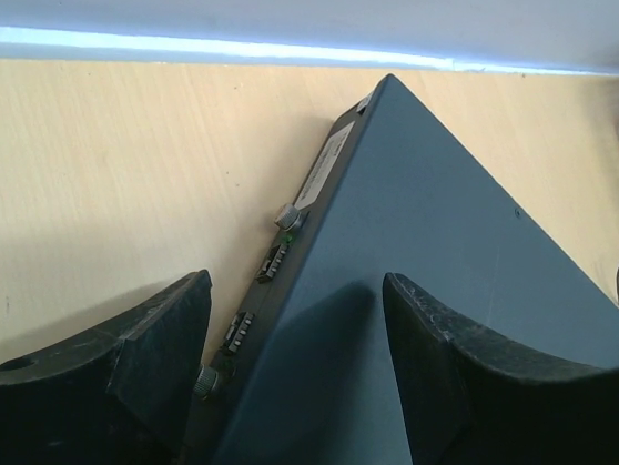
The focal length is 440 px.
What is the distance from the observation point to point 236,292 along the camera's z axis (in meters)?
0.17

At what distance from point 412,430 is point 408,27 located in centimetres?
22.2

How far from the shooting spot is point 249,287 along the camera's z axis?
176 millimetres

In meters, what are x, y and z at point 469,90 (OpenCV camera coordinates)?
(0.117, -0.103, 0.314)

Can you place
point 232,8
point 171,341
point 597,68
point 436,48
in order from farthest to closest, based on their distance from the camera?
point 597,68 > point 436,48 > point 232,8 > point 171,341

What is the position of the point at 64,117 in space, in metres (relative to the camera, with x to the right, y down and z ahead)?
(-0.086, -0.041, 0.152)

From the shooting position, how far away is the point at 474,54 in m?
0.32

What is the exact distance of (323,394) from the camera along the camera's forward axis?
136mm

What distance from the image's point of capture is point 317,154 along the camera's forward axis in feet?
0.70

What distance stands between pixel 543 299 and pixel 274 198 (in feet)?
0.48

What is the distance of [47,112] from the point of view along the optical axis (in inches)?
5.89

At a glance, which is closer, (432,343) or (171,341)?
(432,343)

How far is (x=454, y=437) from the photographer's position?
3.03 inches

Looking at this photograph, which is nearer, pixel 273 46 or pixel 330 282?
pixel 330 282

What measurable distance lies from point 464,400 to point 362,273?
8.6 centimetres

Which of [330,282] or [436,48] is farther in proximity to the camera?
[436,48]

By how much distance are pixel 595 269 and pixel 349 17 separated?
0.951 feet

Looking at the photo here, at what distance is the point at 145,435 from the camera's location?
95 millimetres

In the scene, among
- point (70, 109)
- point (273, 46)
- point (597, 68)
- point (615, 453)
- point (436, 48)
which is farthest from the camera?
point (597, 68)

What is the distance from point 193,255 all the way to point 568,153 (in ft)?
1.17

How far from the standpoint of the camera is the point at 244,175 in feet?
0.62

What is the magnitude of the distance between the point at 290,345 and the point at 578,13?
33.3 cm

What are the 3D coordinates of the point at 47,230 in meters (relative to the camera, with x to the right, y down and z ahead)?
(-0.085, -0.001, 0.141)
